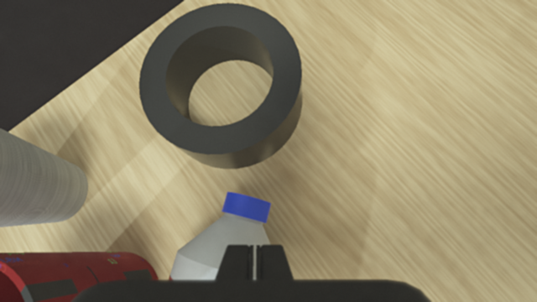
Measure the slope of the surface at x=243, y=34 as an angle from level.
89 deg
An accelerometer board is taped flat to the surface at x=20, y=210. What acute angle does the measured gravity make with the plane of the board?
6 deg
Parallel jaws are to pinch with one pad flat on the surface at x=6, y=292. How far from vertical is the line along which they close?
88 deg
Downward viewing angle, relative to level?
74 deg
